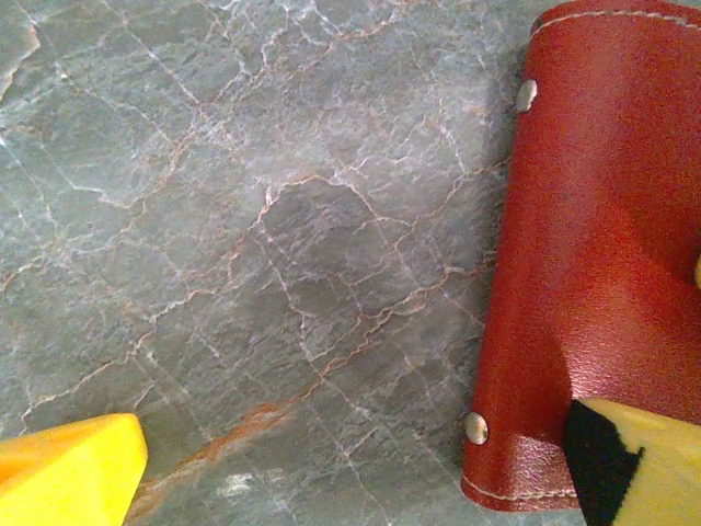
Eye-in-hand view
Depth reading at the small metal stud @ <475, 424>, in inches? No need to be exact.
4
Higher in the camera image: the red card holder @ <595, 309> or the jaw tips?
the red card holder @ <595, 309>
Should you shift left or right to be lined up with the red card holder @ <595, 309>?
right
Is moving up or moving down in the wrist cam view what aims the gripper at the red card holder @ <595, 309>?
up
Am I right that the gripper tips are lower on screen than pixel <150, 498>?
no
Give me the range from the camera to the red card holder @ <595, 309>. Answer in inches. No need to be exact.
3
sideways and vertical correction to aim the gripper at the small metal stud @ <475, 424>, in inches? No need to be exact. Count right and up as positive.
1, 0
